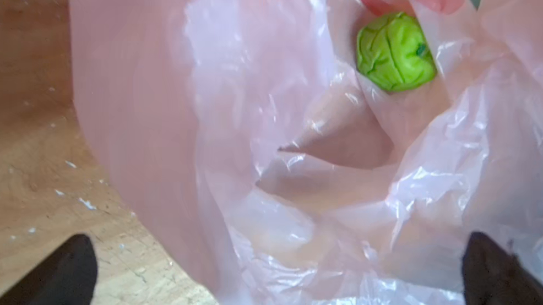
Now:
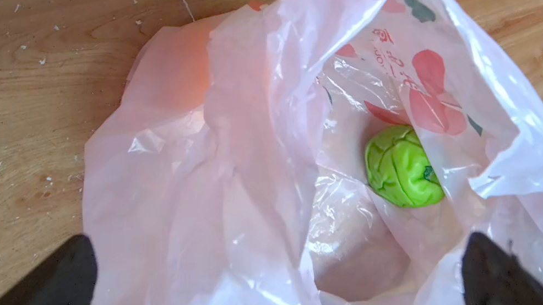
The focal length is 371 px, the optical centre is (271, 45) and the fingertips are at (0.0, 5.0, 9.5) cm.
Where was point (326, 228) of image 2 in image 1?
[313, 105]
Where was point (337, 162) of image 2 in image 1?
[328, 39]
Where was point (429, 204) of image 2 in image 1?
[419, 84]
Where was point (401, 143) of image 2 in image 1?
[396, 21]
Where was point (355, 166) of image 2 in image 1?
[346, 50]
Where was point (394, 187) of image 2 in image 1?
[386, 64]
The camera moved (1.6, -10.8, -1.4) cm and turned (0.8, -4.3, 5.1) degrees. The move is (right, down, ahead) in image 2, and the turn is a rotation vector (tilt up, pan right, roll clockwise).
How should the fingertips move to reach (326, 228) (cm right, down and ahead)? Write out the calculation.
Match in image 1: (313, 105)
Lens distortion: small
With the camera's turn undone = (313, 105) rotated by (-0.8, 4.3, -5.1) degrees = (347, 106)
Disparity in y = 106 - 228 = -122 px
Pixels from centre = 106 - 45 = 61 px
Depth = (focal length * move down - pixels from centre * move ahead) / disparity = (371 * (-10.8) - 61 * (-1.4)) / (-122) = (-4006.8 - (-85.4)) / (-122) = -3921.4 / (-122) = 32.1 cm
Right of the camera: about 4.7 cm
Down from the camera: about 14.9 cm
From the fingertips = (right, down, depth) - fingertips = (4.7, 14.9, 32.1) - (0.0, 5.0, 9.5) = (4.7, 9.9, 22.6) cm
Between the fingers? no
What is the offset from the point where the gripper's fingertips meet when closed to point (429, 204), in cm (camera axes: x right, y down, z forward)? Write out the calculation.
Match in image 1: (419, 84)
Lens distortion: small
With the camera's turn undone = (419, 84) rotated by (-0.8, 4.3, -5.1) degrees = (456, 76)
Disparity in y = 76 - 204 = -128 px
Pixels from centre = 76 - 45 = 31 px
Depth = (focal length * move down - pixels from centre * move ahead) / disparity = (371 * (-10.8) - 31 * (-1.4)) / (-128) = (-4006.8 - (-43.4)) / (-128) = -3963.4 / (-128) = 31.0 cm
Right of the camera: about 13.2 cm
Down from the camera: about 12.5 cm
From the fingertips = (right, down, depth) - fingertips = (13.2, 12.5, 31.0) - (0.0, 5.0, 9.5) = (13.2, 7.5, 21.5) cm
Between the fingers? no
